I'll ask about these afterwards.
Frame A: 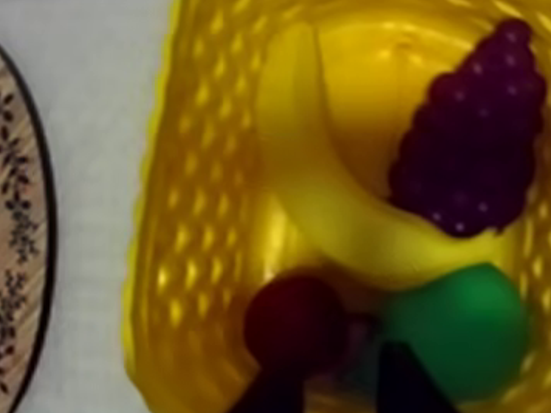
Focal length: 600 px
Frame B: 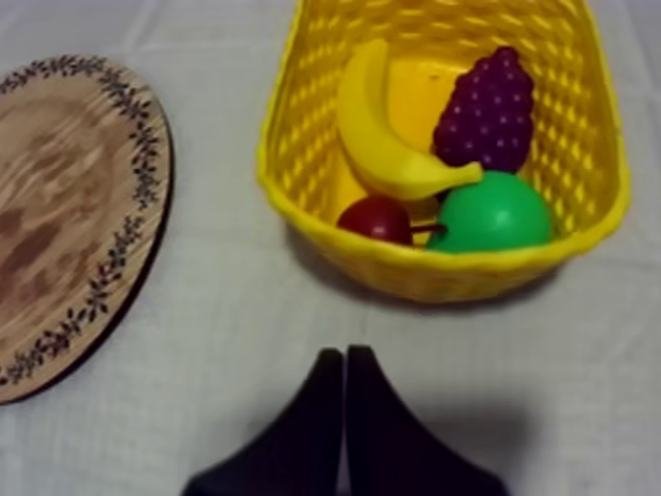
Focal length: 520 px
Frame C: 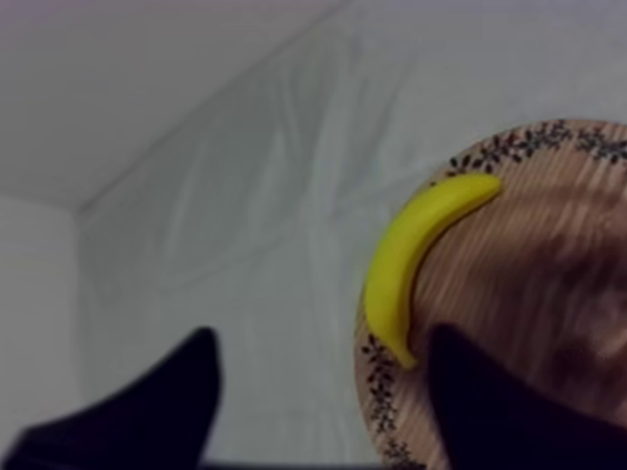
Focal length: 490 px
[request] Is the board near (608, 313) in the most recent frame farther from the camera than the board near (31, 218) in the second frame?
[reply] no
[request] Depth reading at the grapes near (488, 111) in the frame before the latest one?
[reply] 30.6 centimeters
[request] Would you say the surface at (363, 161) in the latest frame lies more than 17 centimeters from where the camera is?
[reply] yes
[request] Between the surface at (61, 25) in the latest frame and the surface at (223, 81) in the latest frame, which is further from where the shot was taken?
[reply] the surface at (223, 81) in the latest frame
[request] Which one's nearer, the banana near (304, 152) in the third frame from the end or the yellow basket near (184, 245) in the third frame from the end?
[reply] the yellow basket
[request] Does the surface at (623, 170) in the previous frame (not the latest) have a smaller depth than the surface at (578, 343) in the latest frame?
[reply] yes
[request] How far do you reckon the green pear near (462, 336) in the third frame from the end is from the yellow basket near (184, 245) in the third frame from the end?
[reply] 11.9 centimeters
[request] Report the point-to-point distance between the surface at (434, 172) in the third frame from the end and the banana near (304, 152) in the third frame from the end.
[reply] 6.3 centimeters
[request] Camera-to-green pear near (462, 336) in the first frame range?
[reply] 23.4 centimeters
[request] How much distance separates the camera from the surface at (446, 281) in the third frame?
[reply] 34.4 centimeters
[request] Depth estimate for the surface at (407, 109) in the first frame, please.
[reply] 29.9 centimeters
